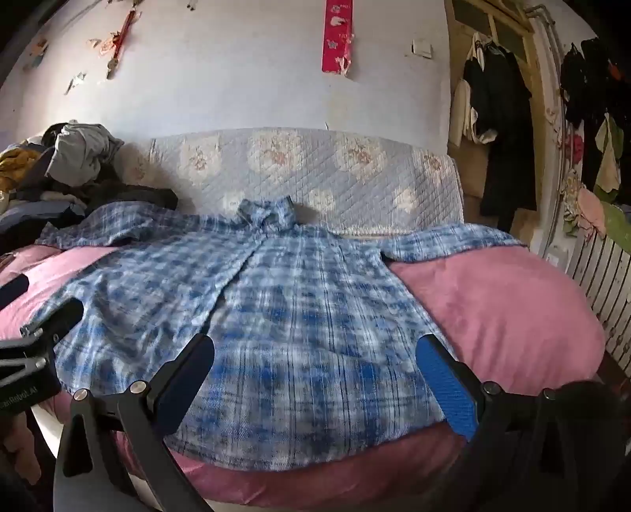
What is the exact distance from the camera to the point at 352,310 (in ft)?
0.974

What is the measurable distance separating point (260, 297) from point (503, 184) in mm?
1383

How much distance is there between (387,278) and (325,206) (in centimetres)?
46.9

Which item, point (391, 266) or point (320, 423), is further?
point (391, 266)

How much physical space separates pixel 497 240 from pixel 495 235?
2.6 centimetres

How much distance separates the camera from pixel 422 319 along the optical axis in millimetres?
285

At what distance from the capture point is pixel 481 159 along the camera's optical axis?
981mm

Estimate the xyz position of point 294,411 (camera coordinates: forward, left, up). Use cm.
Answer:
(15.4, 1.5, -10.7)

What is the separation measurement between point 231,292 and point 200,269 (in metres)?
0.126

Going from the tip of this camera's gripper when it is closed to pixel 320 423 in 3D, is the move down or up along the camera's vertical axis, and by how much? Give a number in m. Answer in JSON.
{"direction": "down", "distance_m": 0.078}

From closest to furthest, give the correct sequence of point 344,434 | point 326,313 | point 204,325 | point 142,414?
point 142,414 < point 344,434 < point 204,325 < point 326,313

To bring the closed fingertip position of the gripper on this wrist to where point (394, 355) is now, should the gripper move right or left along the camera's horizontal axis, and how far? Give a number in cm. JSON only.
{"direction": "right", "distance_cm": 7.9}

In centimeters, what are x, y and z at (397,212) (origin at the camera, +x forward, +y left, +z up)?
(81.5, -29.1, 18.2)

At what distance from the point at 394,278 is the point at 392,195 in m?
0.515

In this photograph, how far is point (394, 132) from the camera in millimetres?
874

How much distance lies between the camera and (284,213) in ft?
2.096

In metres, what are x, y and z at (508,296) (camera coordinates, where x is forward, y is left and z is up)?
(0.300, -0.315, -0.053)

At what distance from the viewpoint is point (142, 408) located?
52 mm

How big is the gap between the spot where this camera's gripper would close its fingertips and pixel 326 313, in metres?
0.159

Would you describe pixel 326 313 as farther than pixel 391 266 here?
No

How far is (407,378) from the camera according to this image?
7.20 inches

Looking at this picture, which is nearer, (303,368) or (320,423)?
(320,423)

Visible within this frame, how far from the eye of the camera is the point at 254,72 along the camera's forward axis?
30.15 inches

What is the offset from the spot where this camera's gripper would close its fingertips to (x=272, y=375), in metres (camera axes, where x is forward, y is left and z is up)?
(0.052, 0.035, -0.054)

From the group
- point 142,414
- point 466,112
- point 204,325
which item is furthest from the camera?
point 466,112

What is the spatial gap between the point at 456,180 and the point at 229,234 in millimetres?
881

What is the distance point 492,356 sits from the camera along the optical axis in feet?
0.697
